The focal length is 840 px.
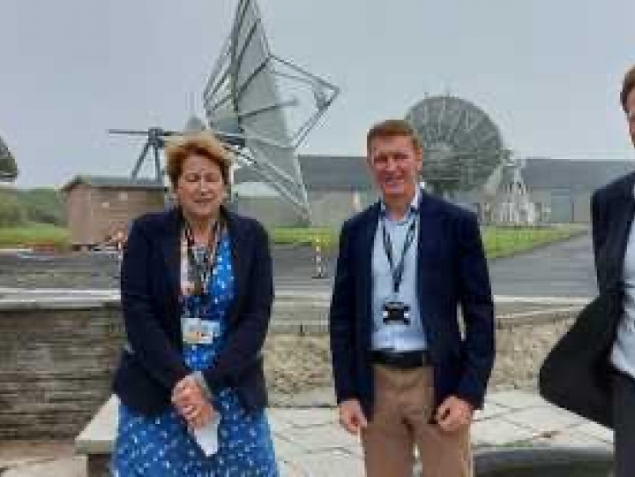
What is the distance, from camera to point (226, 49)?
27.9 metres

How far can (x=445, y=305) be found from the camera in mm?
2628

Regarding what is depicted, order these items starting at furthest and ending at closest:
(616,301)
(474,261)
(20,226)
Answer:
(20,226)
(474,261)
(616,301)

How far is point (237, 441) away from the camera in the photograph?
2722 millimetres

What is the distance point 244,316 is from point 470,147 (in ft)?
118

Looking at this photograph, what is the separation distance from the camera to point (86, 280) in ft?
47.5

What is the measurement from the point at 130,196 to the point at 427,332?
88.6ft

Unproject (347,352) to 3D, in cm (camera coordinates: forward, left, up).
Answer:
(275, -10, -38)

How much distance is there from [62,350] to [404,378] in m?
4.09

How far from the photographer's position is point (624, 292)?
80.2 inches

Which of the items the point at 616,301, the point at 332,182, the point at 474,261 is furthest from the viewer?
the point at 332,182

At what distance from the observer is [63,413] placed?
6.14 metres

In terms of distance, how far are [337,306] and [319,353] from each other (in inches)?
157

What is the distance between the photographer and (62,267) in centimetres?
1777

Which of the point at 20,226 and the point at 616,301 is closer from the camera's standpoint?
the point at 616,301

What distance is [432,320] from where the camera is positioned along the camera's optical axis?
259cm

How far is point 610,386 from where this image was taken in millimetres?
2148

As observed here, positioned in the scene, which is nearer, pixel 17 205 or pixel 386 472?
pixel 386 472

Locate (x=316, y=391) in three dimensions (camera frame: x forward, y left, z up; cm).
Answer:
(648, 1, -118)

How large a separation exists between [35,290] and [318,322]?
6.70 m

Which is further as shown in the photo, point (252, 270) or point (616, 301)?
point (252, 270)

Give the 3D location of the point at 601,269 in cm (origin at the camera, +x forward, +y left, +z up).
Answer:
(210, -72, -8)

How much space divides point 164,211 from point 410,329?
89 cm
